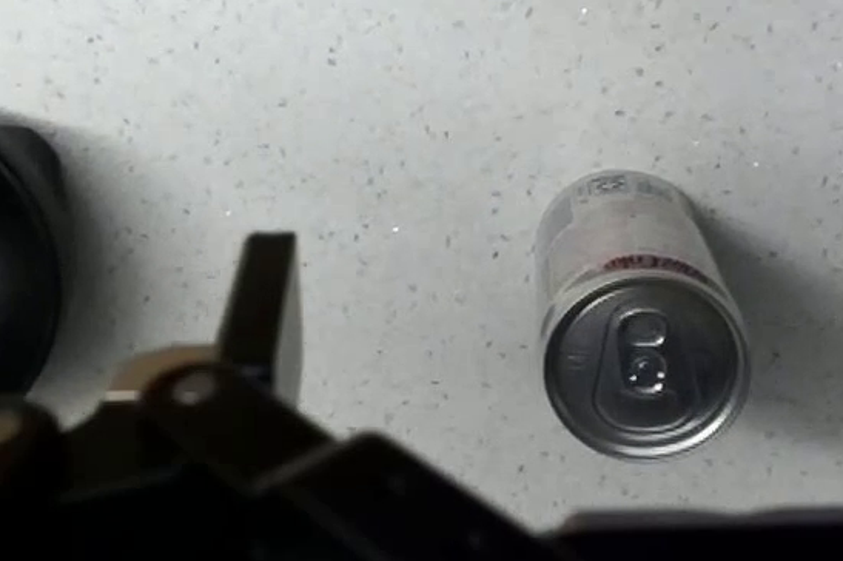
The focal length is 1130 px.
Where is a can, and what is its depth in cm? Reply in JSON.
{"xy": [644, 322], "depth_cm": 29.8}
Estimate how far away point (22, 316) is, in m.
0.394
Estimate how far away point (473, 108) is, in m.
0.396
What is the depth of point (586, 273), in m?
0.305
